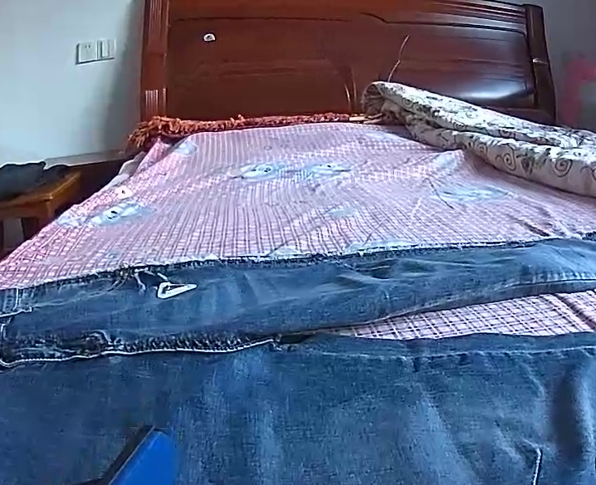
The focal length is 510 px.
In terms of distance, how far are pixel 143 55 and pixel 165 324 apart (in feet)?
5.82

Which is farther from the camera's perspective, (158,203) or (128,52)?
(128,52)

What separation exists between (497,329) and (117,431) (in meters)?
0.28

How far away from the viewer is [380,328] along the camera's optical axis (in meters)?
0.38

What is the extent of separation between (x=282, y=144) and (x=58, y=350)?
1113mm

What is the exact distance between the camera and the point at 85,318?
43.2 centimetres

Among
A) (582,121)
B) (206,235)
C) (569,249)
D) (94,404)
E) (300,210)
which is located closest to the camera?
(94,404)

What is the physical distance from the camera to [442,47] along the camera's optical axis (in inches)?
81.63

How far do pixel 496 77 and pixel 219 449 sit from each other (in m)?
2.25

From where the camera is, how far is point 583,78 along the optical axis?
1.85 meters

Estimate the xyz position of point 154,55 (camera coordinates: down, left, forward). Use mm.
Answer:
(-745, 587, 1899)

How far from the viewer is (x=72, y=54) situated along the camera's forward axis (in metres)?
1.94

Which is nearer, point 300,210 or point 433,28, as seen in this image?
point 300,210

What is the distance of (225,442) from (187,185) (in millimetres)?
874

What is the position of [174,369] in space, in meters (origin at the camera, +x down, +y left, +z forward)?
(0.087, 0.089, 0.348)

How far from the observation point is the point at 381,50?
2.03 metres

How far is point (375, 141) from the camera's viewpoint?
1437 millimetres

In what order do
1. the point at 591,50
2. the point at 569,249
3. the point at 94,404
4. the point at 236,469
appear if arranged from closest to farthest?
the point at 236,469
the point at 94,404
the point at 569,249
the point at 591,50

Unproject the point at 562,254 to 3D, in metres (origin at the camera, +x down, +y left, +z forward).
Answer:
(0.009, -0.269, 0.475)

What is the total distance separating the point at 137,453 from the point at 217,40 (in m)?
2.06

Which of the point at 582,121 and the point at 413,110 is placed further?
the point at 582,121

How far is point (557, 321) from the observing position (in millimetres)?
363

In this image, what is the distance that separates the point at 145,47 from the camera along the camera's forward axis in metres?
1.90
